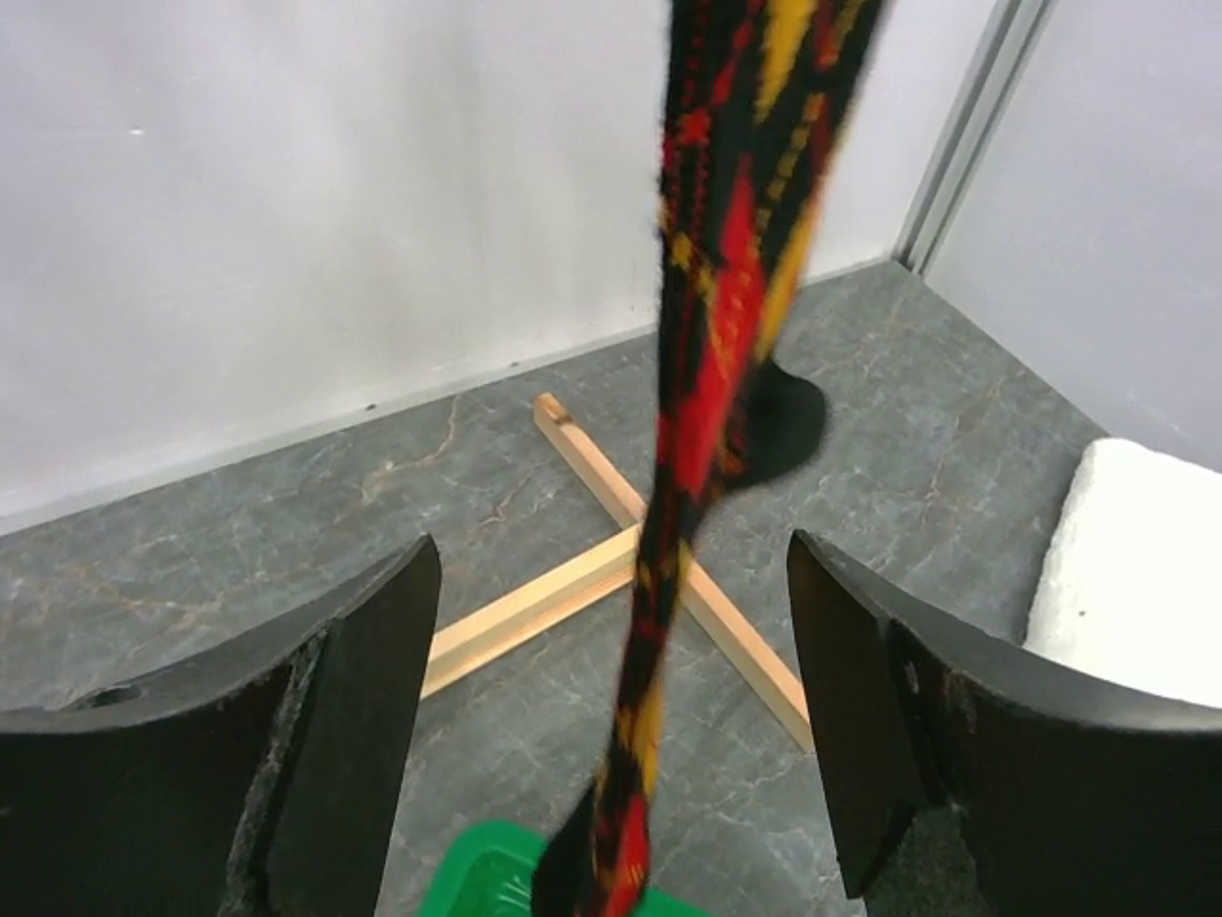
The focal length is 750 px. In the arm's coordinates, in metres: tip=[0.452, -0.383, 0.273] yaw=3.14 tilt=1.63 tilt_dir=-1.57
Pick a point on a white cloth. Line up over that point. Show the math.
White cloth: at (1127, 612)
Going straight down, the gripper lands at: (574, 888)
Error right in the image ≈ 0.298 m
Error up in the image ≈ 0.128 m
Image right, in the arm's axes = (cos(yaw), sin(yaw)) = (cos(3.14), sin(3.14)) = (-1.000, 0.002)
Image up, in the arm's axes = (-sin(yaw), cos(yaw)) = (-0.002, -1.000)
Move = error right × image right + error up × image up = 0.298 × (-1.000, 0.002) + 0.128 × (-0.002, -1.000) = (-0.298, -0.127) m
Target = tip + move = (0.452, -0.383) + (-0.298, -0.127) = (0.154, -0.510) m
Distance to move = √((-0.298)² + (-0.127)²) = 0.324 m
Already lined up (within 0.02 m)? 0.324 ≥ 0.02, so no
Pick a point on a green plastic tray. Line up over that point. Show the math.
Green plastic tray: at (482, 879)
Going straight down, the gripper lands at: (574, 888)
Error right in the image ≈ -0.038 m
Error up in the image ≈ -0.008 m
Image right, in the arm's axes = (cos(yaw), sin(yaw)) = (cos(3.14), sin(3.14)) = (-1.000, 0.002)
Image up, in the arm's axes = (-sin(yaw), cos(yaw)) = (-0.002, -1.000)
Move = error right × image right + error up × image up = -0.038 × (-1.000, 0.002) + (-0.008) × (-0.002, -1.000) = (0.038, 0.008) m
Target = tip + move = (0.452, -0.383) + (0.038, 0.008) = (0.490, -0.375) m
Distance to move = √(0.038² + 0.008²) = 0.039 m
Already lined up (within 0.02 m)? 0.039 ≥ 0.02, so no
